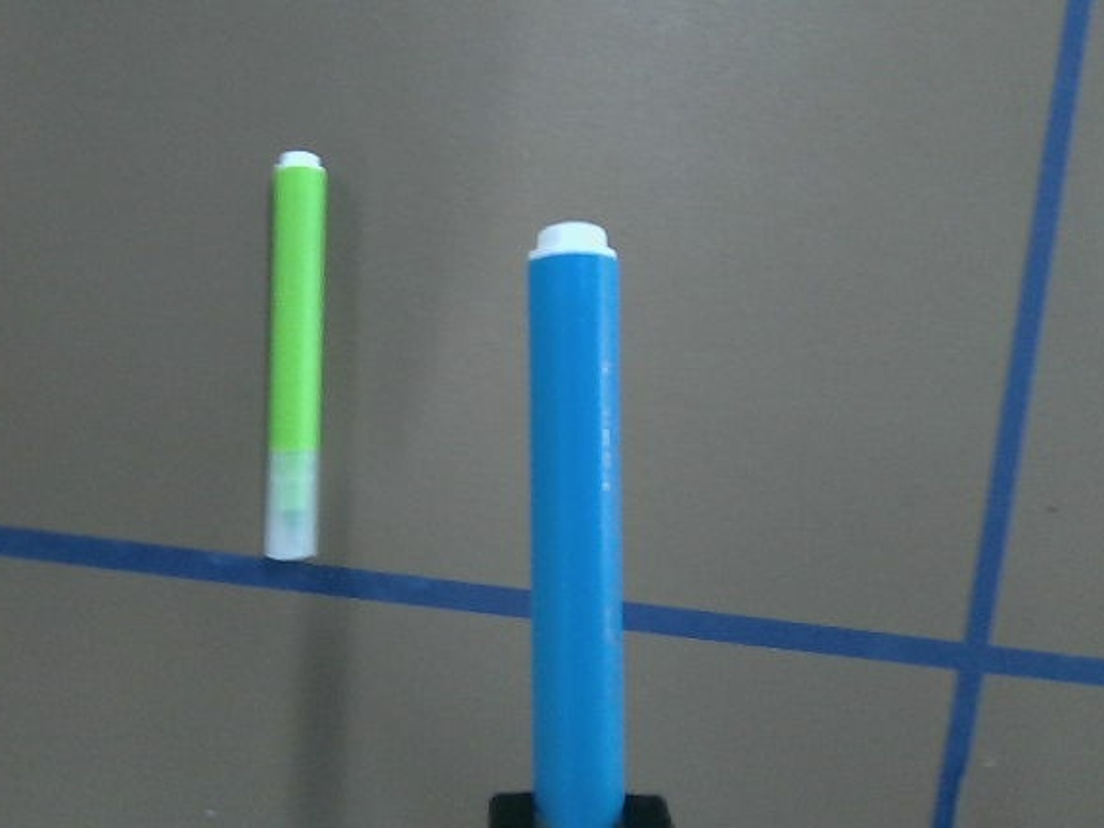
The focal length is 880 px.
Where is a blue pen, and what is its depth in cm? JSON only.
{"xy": [574, 267], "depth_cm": 14.1}
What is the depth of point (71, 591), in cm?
28.9
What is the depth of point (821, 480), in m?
0.315
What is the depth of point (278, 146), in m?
0.298
